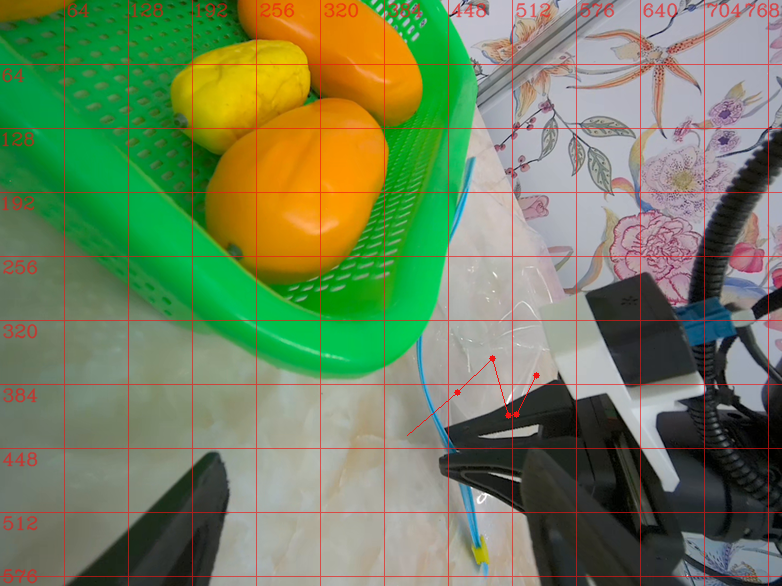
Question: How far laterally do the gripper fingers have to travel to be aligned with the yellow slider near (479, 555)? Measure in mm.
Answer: Right 70 millimeters.

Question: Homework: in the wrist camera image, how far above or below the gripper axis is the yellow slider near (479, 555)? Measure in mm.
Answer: Down 184 millimeters.

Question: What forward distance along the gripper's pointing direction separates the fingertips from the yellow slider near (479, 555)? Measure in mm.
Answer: 74 millimeters.

